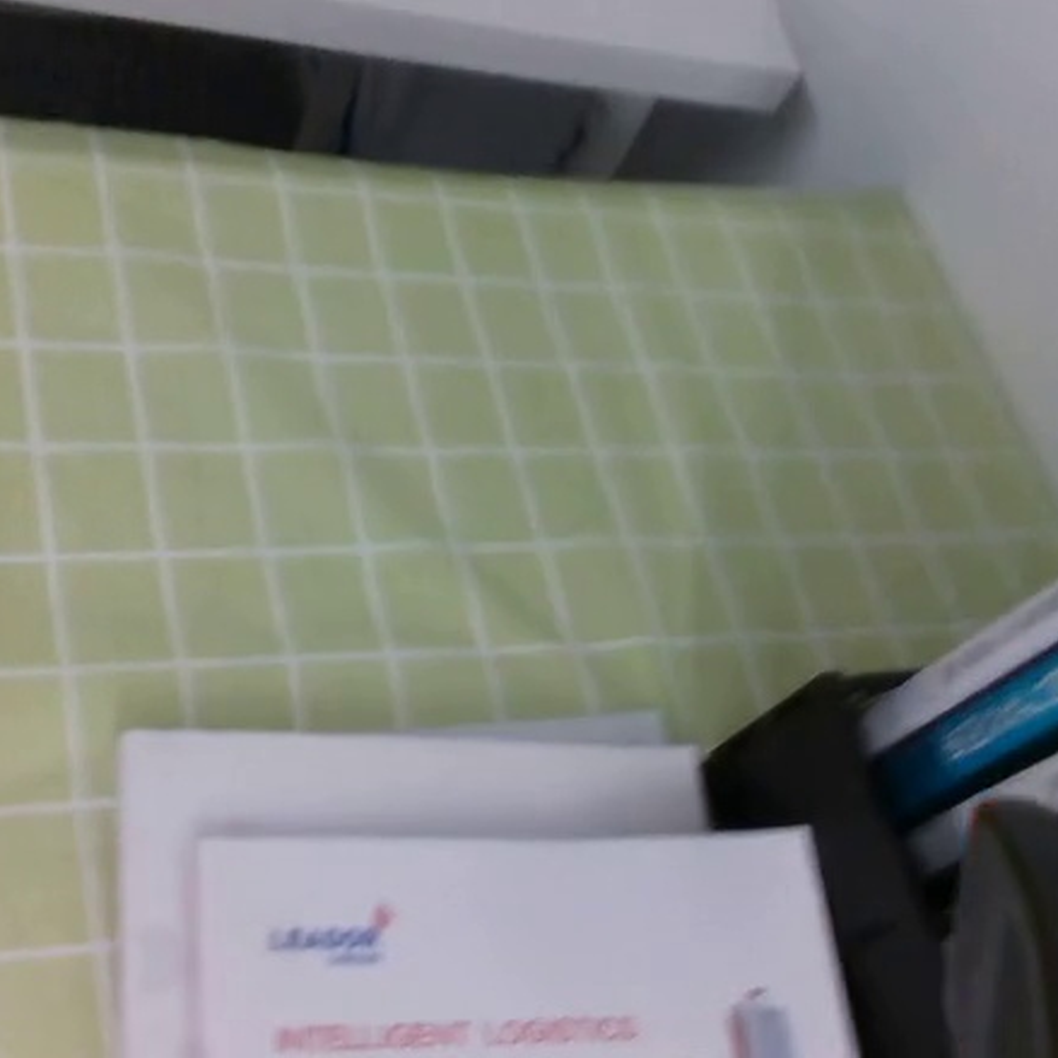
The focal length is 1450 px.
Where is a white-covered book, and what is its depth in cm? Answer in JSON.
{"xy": [644, 948], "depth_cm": 50.2}
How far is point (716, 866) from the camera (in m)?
0.524
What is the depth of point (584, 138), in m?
0.946
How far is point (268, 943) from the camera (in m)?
0.464
